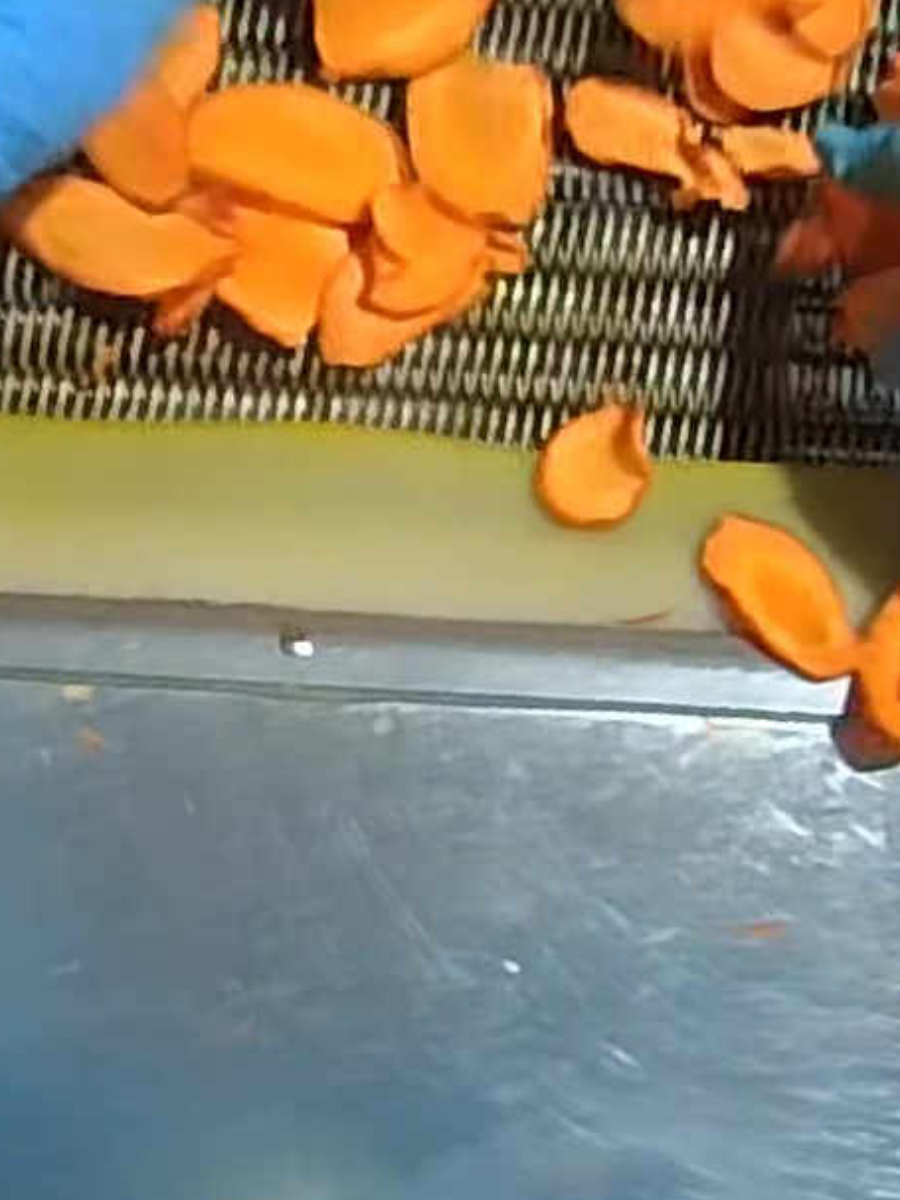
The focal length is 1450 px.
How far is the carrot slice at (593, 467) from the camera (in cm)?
39.1
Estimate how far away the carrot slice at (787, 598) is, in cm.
37.9
